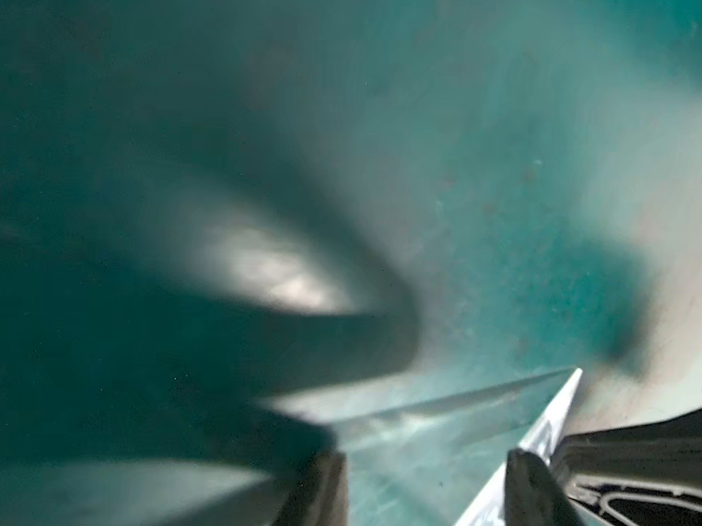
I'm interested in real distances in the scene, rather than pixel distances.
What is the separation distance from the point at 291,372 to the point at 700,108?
124 mm

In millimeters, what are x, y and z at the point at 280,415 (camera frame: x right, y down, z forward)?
(-11, 24, 88)

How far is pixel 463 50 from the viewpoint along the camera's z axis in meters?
0.072

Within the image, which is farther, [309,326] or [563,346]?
[563,346]

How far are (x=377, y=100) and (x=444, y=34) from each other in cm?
1.4

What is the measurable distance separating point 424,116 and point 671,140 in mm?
87

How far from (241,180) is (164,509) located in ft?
0.168

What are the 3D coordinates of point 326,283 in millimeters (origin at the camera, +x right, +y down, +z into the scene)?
(-3, 3, 80)

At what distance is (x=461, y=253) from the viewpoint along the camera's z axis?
0.308 feet

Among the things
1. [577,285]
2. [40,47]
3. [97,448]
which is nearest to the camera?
[40,47]

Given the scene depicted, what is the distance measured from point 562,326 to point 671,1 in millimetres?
80

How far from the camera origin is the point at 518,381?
0.129 meters

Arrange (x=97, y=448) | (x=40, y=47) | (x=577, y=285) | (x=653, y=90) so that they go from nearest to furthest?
(x=40, y=47) → (x=97, y=448) → (x=653, y=90) → (x=577, y=285)

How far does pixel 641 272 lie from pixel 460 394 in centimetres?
7.5

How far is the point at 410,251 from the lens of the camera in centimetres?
8.7

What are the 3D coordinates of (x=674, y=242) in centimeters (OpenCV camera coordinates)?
(10.7, -0.6, 14.6)

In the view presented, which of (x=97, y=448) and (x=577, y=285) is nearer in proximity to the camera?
(x=97, y=448)

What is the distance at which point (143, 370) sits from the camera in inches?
2.83

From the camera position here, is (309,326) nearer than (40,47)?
No

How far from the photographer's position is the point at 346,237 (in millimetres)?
78

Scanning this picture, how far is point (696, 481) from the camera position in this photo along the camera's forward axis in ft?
0.412

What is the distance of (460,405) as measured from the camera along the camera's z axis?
11.8 cm

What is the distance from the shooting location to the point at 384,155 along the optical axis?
0.074 meters
